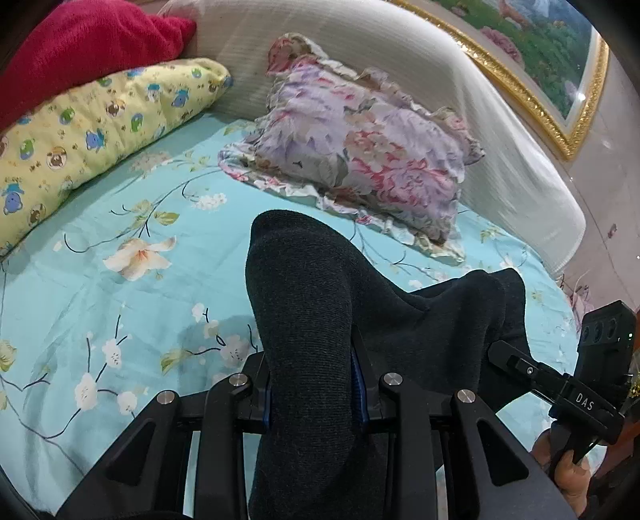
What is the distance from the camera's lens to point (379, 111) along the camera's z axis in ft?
1.073

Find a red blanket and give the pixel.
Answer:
[79, 44]

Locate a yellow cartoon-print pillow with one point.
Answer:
(92, 127)

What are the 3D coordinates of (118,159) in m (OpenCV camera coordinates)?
(-0.284, -0.160, 0.246)

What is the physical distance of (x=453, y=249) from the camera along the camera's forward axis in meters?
0.424

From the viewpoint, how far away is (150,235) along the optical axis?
0.216m

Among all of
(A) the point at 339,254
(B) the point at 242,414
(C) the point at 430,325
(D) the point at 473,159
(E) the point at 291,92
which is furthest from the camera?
(D) the point at 473,159

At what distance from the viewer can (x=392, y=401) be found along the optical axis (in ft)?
0.229

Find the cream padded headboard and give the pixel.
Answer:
(440, 80)

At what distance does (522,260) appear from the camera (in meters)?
0.503

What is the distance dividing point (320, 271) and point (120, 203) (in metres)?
0.277

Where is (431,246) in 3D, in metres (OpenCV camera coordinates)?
(0.206, -0.041, 0.402)

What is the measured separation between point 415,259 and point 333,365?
12.93 inches

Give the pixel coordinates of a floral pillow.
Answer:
[359,136]

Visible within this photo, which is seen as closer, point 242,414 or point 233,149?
point 242,414

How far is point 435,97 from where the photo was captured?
0.337 metres

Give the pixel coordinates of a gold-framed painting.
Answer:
(551, 59)

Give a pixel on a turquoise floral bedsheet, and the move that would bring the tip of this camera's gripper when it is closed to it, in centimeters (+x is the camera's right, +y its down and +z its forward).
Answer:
(120,289), offset (-17.2, -1.7, 3.9)

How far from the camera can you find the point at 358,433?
0.074 metres

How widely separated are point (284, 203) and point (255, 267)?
0.242 metres

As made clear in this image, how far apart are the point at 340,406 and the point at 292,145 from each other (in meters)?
0.348

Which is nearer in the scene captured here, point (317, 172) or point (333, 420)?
point (333, 420)

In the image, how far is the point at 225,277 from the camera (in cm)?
22.5
